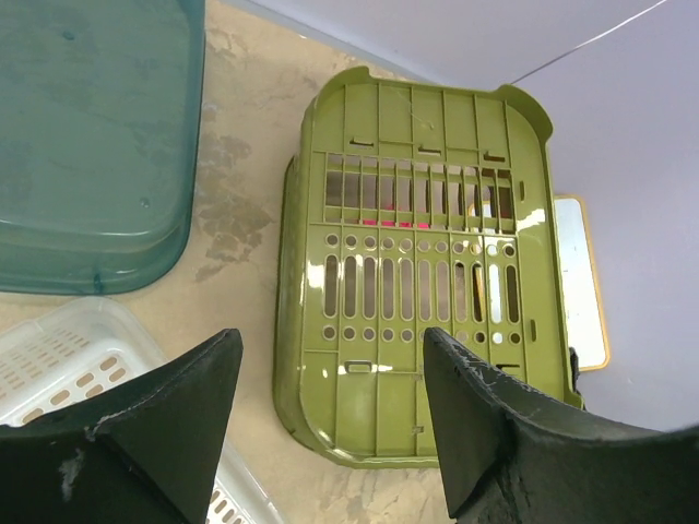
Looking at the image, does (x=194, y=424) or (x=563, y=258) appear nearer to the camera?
(x=194, y=424)

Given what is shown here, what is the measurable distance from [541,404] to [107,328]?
1.236 feet

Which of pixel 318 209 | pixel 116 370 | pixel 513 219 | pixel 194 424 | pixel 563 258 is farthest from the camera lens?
pixel 563 258

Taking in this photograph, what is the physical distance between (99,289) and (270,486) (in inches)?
10.26

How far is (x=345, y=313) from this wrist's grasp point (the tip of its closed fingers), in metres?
0.232

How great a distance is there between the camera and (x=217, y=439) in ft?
0.393

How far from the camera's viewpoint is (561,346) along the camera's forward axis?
0.405m

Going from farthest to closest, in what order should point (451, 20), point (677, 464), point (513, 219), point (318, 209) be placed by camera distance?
point (451, 20) > point (513, 219) > point (318, 209) > point (677, 464)

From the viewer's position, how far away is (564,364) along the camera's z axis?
401mm

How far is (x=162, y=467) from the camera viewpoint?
0.276 ft

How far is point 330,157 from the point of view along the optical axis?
40.7 cm

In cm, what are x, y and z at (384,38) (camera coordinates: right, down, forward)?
(4.7, -35.9, 66.7)

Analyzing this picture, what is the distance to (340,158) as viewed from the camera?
40.8 centimetres

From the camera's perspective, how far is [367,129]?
42.1 cm

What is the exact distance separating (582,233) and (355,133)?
509mm

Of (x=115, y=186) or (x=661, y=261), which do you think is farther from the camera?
(x=661, y=261)

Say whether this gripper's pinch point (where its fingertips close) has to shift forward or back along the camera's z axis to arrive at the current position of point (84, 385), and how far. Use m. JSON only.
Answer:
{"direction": "forward", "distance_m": 0.122}

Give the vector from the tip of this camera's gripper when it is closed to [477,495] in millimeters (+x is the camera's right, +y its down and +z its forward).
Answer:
(33, 22, -62)

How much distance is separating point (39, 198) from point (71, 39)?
0.159 m

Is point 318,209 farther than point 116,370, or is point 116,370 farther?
point 318,209

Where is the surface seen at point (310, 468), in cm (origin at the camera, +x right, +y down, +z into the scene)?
(-5.0, 22.9, 47.7)

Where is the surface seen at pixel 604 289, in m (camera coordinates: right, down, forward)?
(0.424, 0.041, 0.715)

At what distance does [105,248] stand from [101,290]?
0.198 feet

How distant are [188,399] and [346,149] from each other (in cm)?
34.7

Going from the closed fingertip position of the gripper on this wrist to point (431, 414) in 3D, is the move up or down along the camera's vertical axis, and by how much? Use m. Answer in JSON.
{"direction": "down", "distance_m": 0.021}

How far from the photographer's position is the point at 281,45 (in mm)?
556

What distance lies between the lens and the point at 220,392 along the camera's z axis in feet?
0.398
